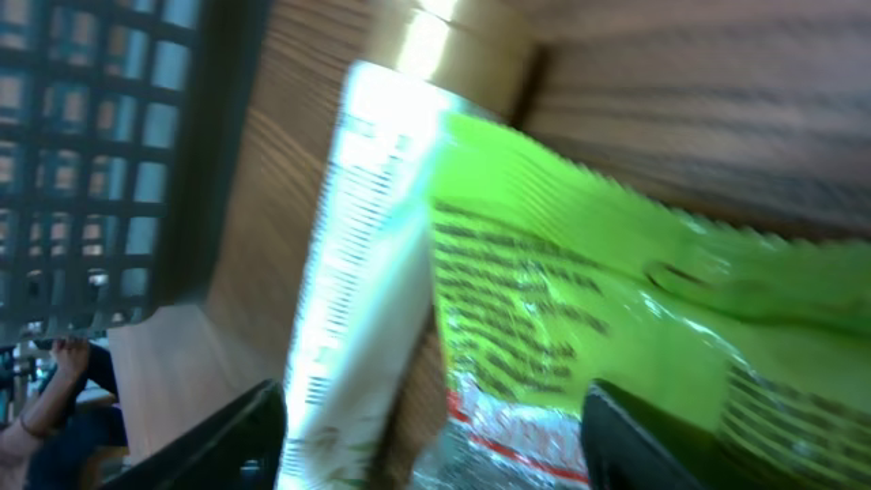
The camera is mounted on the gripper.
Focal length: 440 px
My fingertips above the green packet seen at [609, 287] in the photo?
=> no
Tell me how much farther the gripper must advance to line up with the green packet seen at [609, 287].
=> 0.018 m
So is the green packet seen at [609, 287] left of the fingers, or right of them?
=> right
